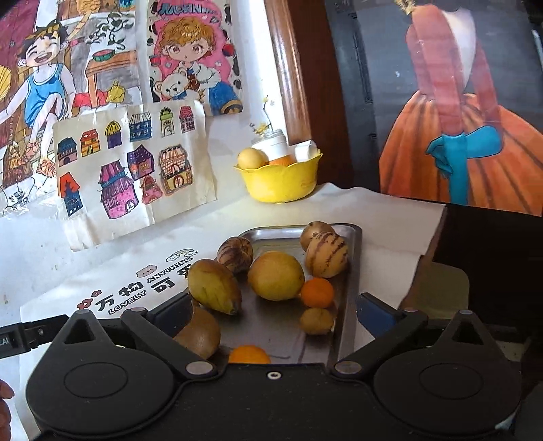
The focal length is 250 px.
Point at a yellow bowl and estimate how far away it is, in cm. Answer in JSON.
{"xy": [272, 184], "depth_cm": 54.0}
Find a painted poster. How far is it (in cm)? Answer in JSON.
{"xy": [191, 49], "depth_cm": 47.1}
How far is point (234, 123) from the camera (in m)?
0.616
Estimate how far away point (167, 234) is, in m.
0.524
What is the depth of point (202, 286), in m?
0.256
